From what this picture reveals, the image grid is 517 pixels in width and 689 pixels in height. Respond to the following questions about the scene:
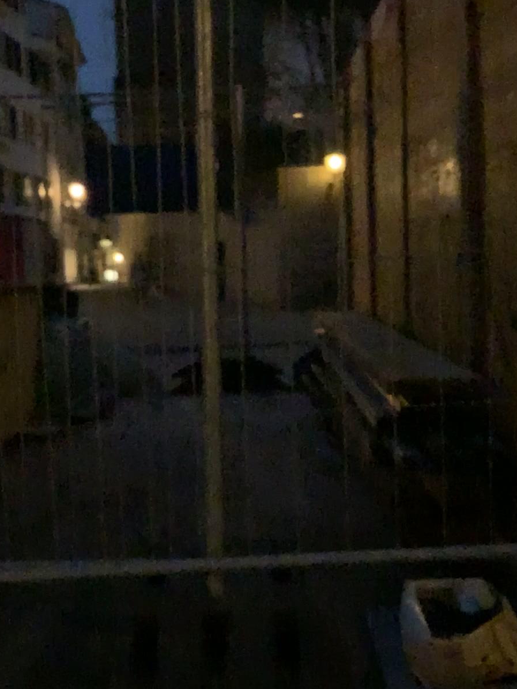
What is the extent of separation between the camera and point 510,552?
6.10 feet

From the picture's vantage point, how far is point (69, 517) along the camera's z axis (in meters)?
3.30

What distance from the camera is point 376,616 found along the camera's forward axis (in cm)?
216

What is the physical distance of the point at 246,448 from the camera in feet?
13.7

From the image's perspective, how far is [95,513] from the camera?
3328mm

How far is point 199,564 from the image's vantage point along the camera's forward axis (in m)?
1.90

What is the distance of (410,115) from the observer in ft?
13.7

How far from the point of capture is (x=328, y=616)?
233 cm
